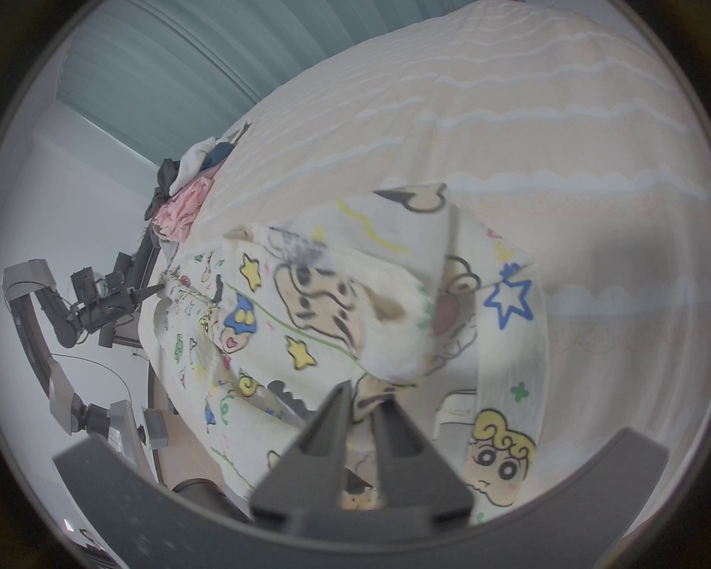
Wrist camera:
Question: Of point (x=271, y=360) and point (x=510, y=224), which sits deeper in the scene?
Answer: point (x=271, y=360)

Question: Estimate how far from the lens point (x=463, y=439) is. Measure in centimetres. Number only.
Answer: 6.8

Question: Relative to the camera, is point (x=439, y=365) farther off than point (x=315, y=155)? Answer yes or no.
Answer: No.

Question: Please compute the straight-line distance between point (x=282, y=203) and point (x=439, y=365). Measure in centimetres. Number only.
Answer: 21.3

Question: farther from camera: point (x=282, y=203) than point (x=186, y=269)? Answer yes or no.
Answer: No.

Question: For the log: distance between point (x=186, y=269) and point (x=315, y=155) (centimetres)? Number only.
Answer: 30.4

